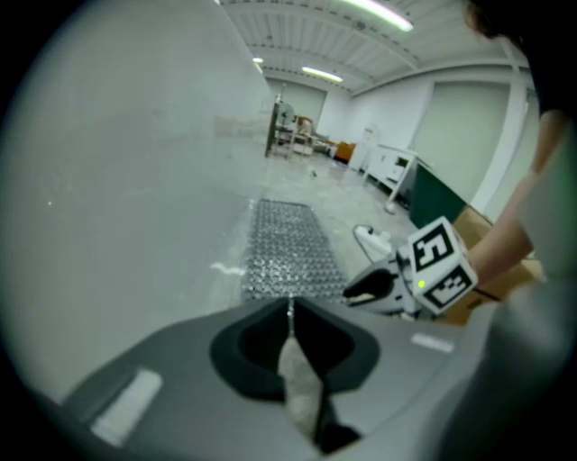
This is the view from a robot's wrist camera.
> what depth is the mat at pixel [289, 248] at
53.0 cm.
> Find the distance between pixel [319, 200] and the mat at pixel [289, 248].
61.4 cm.
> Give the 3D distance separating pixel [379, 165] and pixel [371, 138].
150.8 cm.
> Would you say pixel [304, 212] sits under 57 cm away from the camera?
No.
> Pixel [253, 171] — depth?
57.4 cm.
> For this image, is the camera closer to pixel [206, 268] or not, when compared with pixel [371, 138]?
Yes.
